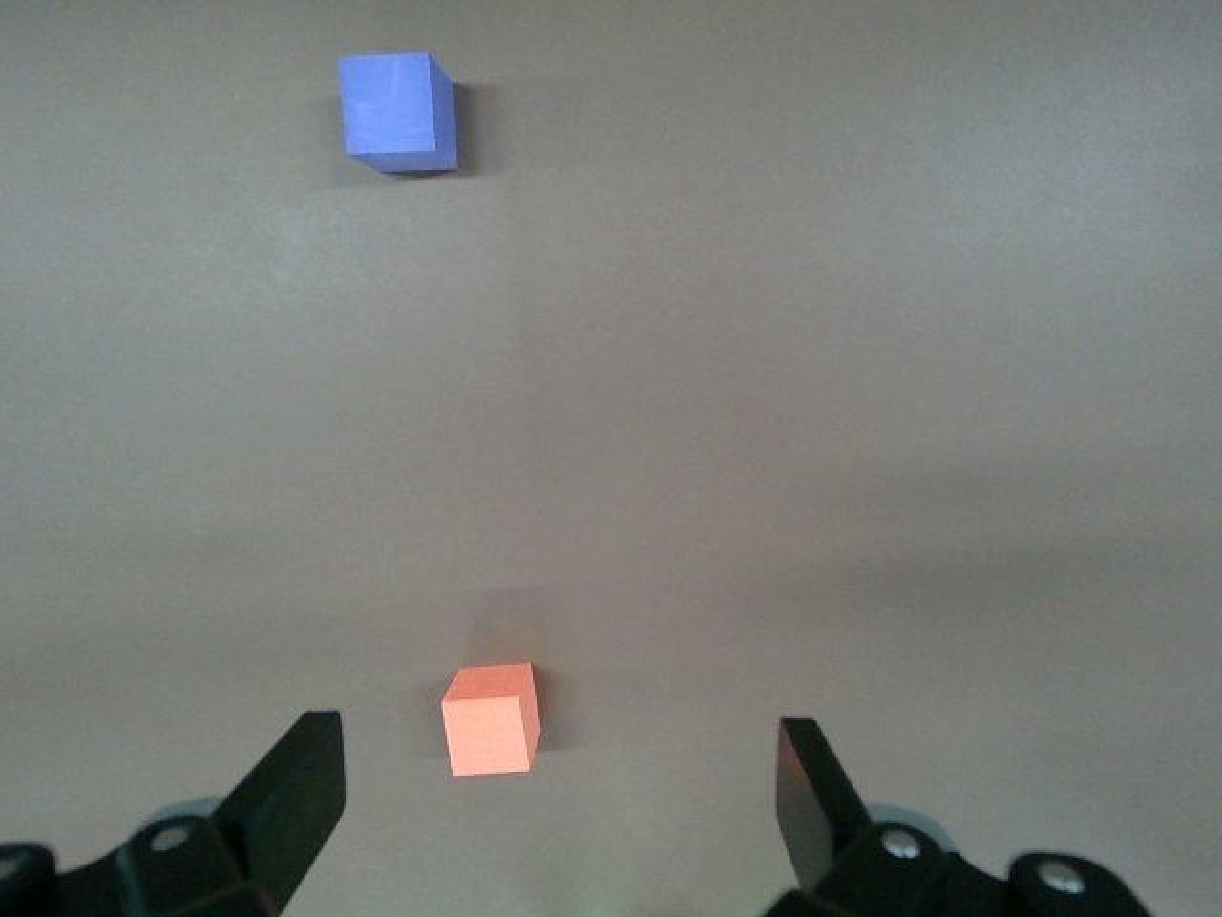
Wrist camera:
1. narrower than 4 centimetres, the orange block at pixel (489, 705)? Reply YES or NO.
NO
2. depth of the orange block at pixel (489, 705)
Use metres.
The depth is 0.553 metres.
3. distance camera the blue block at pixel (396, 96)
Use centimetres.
The camera is 47.5 centimetres from the blue block at pixel (396, 96).
